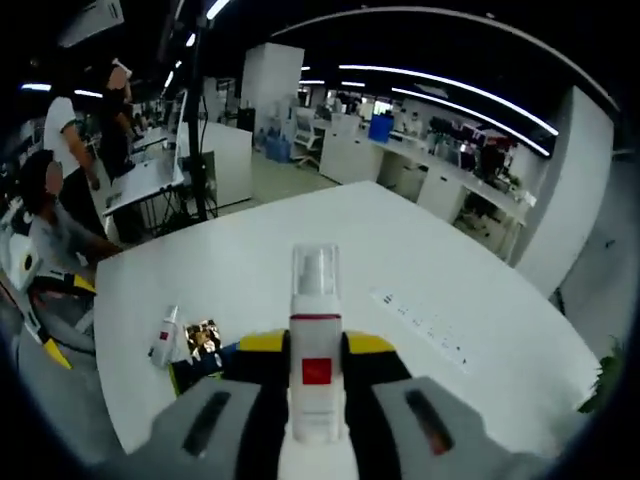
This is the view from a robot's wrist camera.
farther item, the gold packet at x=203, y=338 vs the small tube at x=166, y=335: The gold packet
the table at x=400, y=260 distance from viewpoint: 537 millimeters
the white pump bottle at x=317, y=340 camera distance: 99 millimeters
